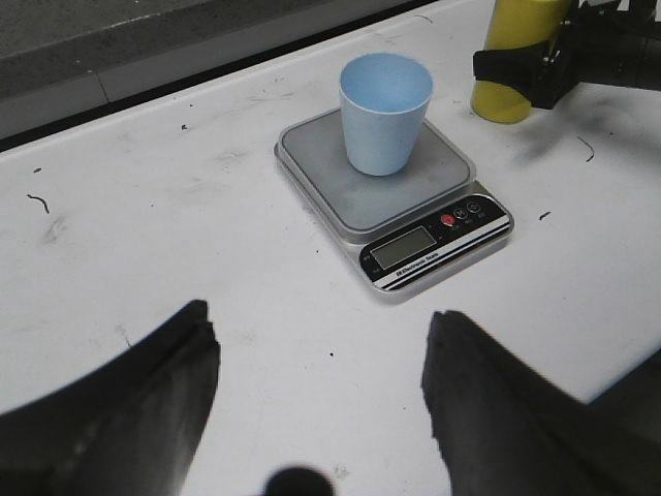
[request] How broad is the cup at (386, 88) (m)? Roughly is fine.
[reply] 0.07
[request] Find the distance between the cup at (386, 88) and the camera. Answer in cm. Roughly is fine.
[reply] 44
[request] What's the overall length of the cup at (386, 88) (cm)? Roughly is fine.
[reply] 10
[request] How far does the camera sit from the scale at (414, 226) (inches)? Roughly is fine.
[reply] 17
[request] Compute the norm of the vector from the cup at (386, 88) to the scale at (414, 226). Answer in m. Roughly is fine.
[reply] 0.12
